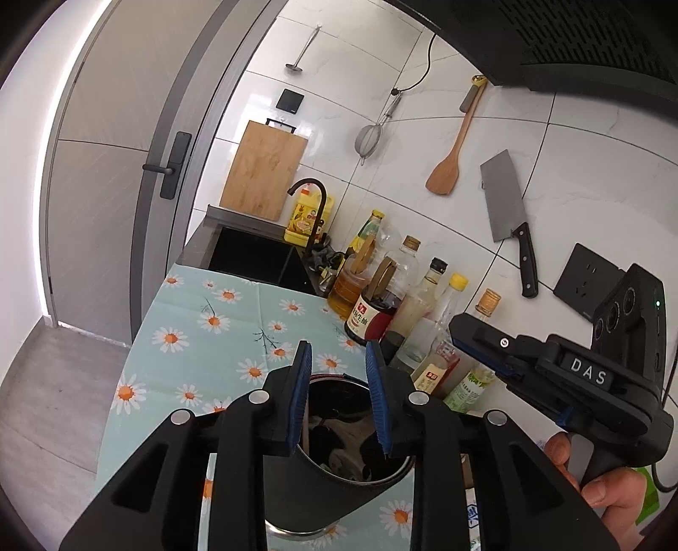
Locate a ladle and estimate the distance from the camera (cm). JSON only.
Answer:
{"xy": [294, 68], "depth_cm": 73.4}

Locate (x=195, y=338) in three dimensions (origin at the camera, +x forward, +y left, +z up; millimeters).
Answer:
(374, 237, -90)

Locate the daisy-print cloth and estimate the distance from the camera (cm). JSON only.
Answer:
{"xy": [204, 326], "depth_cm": 40.8}

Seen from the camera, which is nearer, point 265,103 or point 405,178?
point 405,178

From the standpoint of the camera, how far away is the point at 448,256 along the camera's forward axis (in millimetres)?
517

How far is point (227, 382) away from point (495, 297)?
42.1 centimetres

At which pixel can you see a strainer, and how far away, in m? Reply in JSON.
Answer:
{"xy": [368, 142], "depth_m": 0.874}

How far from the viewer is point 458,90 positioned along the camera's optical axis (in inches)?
21.43

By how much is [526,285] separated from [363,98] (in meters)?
0.972

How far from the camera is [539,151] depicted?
1.095 ft

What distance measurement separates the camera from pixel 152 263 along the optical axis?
3.141 feet

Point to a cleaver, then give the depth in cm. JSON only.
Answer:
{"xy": [507, 199], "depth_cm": 38.9}

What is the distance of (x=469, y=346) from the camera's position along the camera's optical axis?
142 millimetres

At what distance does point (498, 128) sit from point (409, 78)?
61.3 centimetres

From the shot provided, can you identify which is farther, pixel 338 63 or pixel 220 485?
pixel 338 63

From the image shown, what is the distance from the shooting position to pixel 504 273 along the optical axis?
1.281 ft

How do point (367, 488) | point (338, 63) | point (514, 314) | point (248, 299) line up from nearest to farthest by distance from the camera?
point (367, 488)
point (514, 314)
point (248, 299)
point (338, 63)

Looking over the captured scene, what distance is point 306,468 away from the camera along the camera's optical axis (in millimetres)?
123

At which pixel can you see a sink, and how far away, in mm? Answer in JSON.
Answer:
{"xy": [254, 254], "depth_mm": 987}

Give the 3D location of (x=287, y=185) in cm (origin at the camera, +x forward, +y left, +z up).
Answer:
(97.5, 20.9, 38.7)

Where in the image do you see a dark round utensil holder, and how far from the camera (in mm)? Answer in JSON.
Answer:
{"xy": [339, 500], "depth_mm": 127}

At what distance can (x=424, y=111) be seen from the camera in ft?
2.219

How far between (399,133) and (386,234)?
0.448 metres
